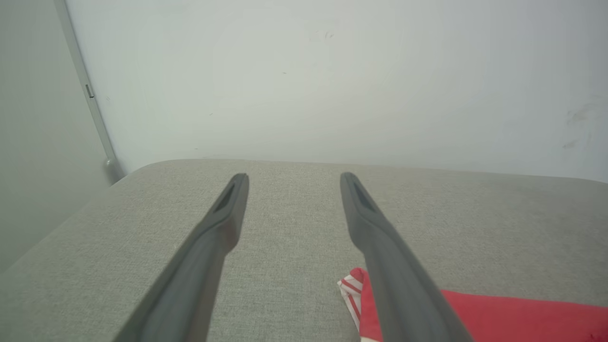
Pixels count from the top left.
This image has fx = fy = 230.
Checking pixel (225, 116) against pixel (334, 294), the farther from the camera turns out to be pixel (225, 116).
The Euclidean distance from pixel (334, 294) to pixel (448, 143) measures 62.1 centimeters.
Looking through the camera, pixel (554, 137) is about 64.9 centimeters away.
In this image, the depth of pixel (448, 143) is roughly 67.1 centimeters.
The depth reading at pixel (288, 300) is 22.1 centimeters.
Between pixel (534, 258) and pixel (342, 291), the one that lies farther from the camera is pixel (534, 258).
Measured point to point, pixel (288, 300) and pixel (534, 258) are 29.6 centimeters apart.
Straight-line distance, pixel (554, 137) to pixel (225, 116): 96.0 centimeters.
